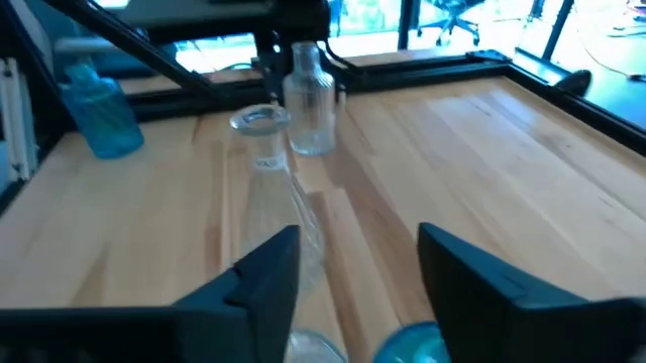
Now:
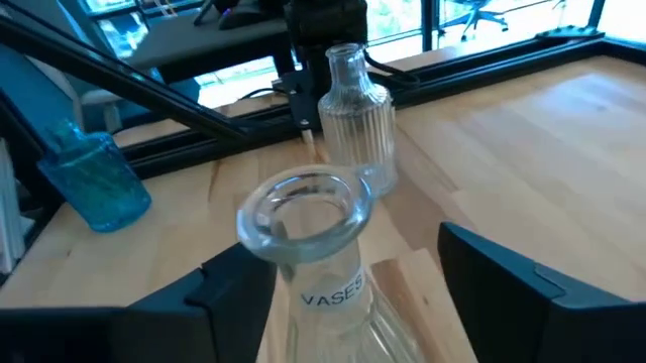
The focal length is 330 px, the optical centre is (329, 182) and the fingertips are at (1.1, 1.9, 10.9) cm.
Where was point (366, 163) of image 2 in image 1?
[313, 130]
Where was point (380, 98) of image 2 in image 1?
[326, 83]
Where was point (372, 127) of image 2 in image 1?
[320, 104]
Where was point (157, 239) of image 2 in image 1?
[149, 169]
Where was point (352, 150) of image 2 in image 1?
[304, 119]
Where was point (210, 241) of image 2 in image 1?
[192, 173]
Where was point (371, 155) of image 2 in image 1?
[318, 125]
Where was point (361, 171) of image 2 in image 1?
[310, 136]
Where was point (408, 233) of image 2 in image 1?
[334, 179]
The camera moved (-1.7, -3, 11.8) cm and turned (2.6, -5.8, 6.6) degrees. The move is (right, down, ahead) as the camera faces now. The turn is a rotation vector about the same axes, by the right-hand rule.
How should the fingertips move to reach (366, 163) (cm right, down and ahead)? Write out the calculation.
In image 1: (313, 130)
Lens distortion: small
Corrected for the turn = (313, 130) rotated by (-2.6, 5.8, -6.6) degrees = (341, 146)
Shift in x = 341 - 366 = -25 px
Pixels from centre = 341 - 329 = 12 px
Depth = (focal length * move right - pixels from centre * move ahead) / shift = (330 * (-1.7) - 12 * 11.8) / (-25) = (-561 - 141.6) / (-25) = -702.6 / (-25) = 28.1 cm
Right of the camera = (x - centre x) * depth / focal length = (366 - 329) * 28.1 / 330 = 3.2 cm
Down from the camera = (y - centre y) * depth / focal length = (163 - 182) * 28.1 / 330 = -1.6 cm
From the fingertips = (right, down, depth) - fingertips = (3.2, -1.6, 28.1) - (1.1, 1.9, 10.9) = (2.1, -3.5, 17.2) cm
Would closing now pinch that exact spot? no
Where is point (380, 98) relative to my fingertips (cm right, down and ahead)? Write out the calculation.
In image 1: (326, 83)
Lens distortion: small
Corrected for the turn = (326, 83) rotated by (-2.6, 5.8, -6.6) degrees = (349, 98)
Shift in x = 349 - 380 = -31 px
Pixels from centre = 349 - 329 = 20 px
Depth = (focal length * move right - pixels from centre * move ahead) / shift = (330 * (-1.7) - 20 * 11.8) / (-31) = (-561 - 236) / (-31) = -797 / (-31) = 25.7 cm
Right of the camera = (x - centre x) * depth / focal length = (380 - 329) * 25.7 / 330 = 4.0 cm
Down from the camera = (y - centre y) * depth / focal length = (98 - 182) * 25.7 / 330 = -6.5 cm
From the fingertips = (right, down, depth) - fingertips = (4.0, -6.5, 25.7) - (1.1, 1.9, 10.9) = (2.9, -8.4, 14.8) cm
Would closing now pinch that exact spot? no
